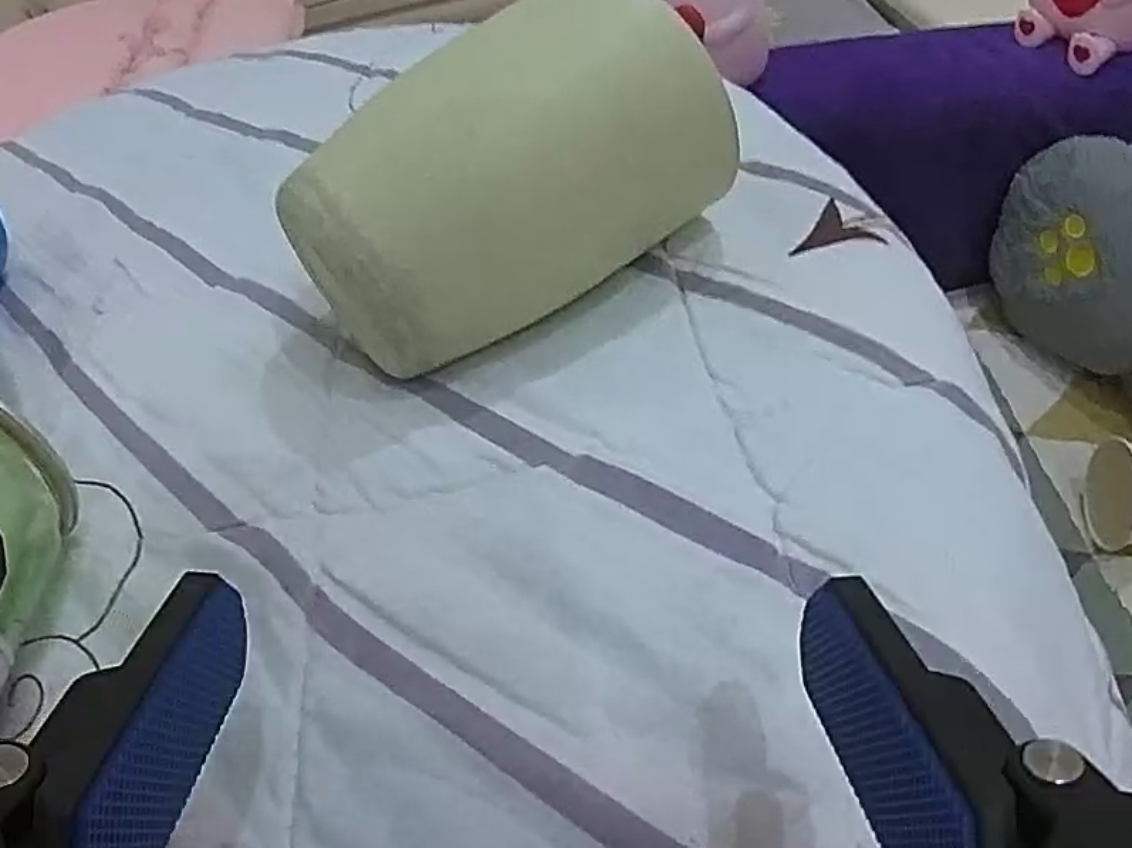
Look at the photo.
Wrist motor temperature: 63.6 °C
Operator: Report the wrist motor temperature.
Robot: 63.6 °C
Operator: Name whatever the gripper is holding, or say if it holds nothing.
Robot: Nothing; it's empty.
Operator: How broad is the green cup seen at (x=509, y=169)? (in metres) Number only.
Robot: 0.072
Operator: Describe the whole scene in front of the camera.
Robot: A pale green, tapered container lies on its side on a white fabric surface with greyish-purple stripes. Around it are a purple cushion-like object, a grey rounded plush-looking item with yellow spots, parts of pink toys and a green item at the left edge. Two black gripper fingers with blue pads reach in from the bottom corners.
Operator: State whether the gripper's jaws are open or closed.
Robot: The gripper is open, with its two jaws wide apart.
